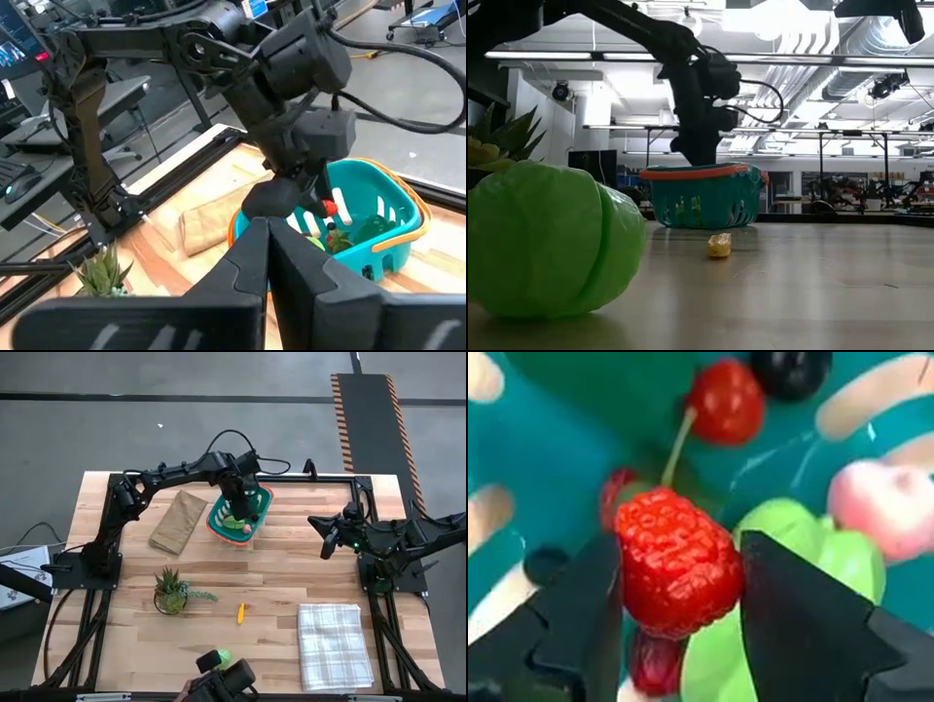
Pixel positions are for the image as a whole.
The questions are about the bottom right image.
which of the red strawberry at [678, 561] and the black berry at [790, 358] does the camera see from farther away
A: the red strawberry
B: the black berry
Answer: B
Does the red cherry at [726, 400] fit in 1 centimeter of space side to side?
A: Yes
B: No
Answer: B
